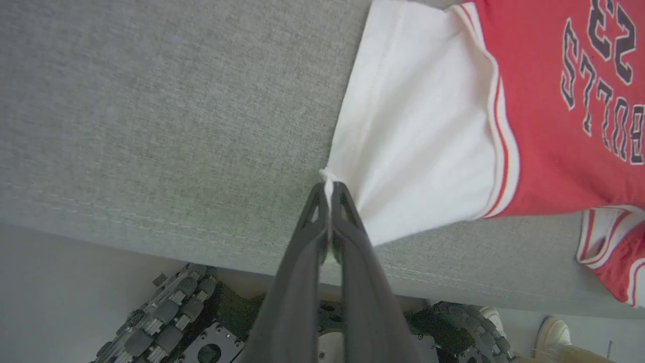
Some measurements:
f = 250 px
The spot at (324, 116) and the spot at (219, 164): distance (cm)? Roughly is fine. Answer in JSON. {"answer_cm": 6}
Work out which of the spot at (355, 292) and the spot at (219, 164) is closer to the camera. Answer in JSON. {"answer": "spot at (355, 292)"}
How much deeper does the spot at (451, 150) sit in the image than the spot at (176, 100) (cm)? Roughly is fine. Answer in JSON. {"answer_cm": 3}
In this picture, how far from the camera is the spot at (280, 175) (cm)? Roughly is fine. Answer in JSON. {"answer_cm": 13}
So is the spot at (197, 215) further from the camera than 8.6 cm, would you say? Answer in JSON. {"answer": true}
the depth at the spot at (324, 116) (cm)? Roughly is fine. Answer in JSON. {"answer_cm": 13}
